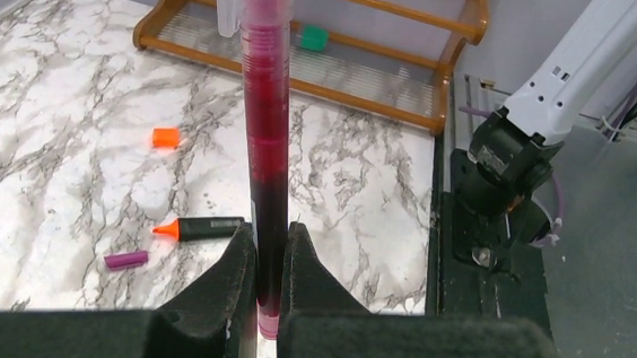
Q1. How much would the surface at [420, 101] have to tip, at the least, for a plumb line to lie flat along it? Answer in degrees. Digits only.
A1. 89

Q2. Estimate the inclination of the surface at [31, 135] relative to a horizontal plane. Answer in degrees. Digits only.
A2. 0

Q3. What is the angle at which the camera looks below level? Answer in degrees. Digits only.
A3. 46

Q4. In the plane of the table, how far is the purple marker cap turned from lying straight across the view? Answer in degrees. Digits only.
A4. 20

